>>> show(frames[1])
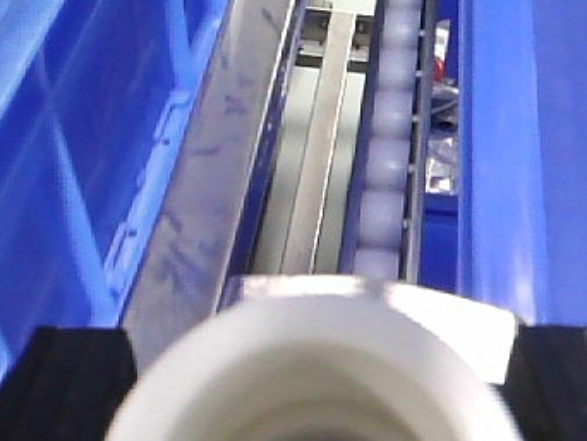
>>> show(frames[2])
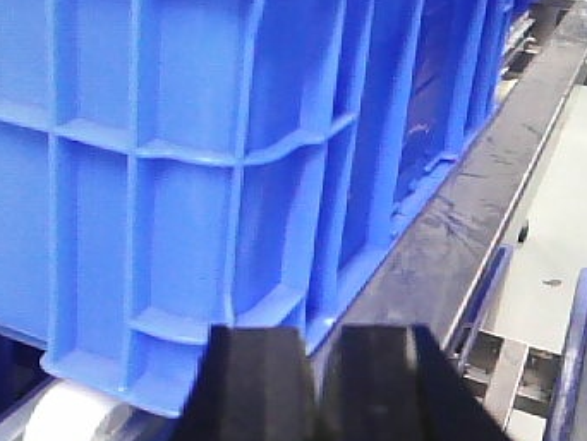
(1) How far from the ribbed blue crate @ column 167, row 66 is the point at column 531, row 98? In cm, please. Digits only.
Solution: 39.6
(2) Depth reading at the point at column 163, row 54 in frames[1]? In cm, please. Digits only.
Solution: 45.1
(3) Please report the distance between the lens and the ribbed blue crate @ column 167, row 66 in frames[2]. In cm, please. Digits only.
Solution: 22.0
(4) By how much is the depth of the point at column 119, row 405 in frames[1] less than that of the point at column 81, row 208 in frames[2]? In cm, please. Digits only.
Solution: 15.6
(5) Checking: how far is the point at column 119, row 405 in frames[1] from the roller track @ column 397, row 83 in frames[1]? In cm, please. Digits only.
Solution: 40.7
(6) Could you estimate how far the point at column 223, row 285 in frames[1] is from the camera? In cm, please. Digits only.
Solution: 33.5
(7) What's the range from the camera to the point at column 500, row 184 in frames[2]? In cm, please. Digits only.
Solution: 42.1
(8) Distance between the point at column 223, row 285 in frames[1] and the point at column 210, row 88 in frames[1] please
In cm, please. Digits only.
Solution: 11.6
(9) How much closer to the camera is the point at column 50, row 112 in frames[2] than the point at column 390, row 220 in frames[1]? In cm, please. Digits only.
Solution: 19.9
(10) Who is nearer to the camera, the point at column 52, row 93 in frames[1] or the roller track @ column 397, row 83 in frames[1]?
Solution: point at column 52, row 93 in frames[1]
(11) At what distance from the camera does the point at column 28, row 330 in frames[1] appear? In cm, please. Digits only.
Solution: 31.1
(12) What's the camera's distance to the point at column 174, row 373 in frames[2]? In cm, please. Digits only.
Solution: 26.1
